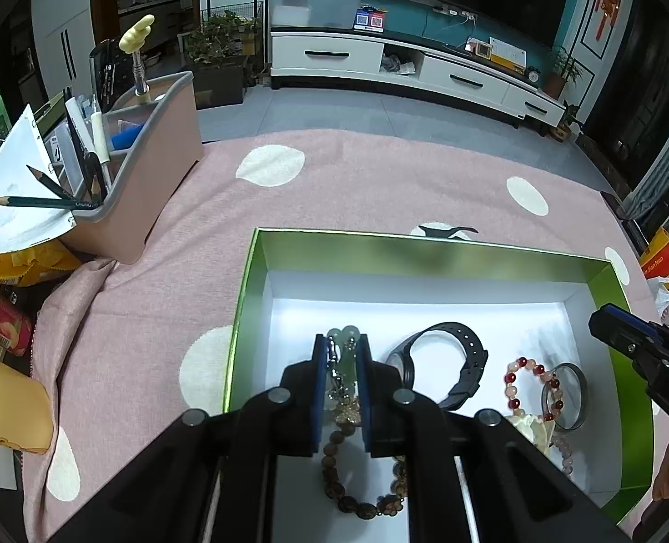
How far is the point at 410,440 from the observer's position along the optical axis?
0.205ft

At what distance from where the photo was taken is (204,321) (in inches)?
6.94

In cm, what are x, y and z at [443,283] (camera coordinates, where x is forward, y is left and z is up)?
(16.7, -6.9, -0.7)

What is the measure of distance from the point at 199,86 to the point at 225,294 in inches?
58.43

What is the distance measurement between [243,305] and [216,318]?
3.24 inches

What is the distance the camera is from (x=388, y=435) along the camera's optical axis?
66 mm

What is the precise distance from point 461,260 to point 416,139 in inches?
48.79

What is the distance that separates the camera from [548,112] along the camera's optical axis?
4.295 ft

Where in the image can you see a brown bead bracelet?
(363, 505)

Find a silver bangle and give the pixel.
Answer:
(567, 391)

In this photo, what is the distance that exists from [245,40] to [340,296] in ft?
5.632

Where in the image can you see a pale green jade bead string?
(349, 335)

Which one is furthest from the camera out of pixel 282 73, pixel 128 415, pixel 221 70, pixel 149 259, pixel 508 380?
pixel 282 73

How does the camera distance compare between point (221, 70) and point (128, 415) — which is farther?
point (221, 70)

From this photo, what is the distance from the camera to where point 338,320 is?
7.20 inches

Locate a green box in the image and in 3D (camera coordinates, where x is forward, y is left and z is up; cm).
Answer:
(248,301), at (12.0, 3.8, -1.3)

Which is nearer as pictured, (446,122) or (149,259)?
(149,259)

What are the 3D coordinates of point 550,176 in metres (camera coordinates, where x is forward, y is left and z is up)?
(0.333, -0.350, 0.155)

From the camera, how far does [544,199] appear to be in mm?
300

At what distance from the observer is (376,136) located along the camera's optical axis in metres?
0.306

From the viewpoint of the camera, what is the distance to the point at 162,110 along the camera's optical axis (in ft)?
0.579

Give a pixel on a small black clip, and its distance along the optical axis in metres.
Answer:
(449, 230), 0.244 metres

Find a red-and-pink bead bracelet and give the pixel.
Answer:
(533, 377)
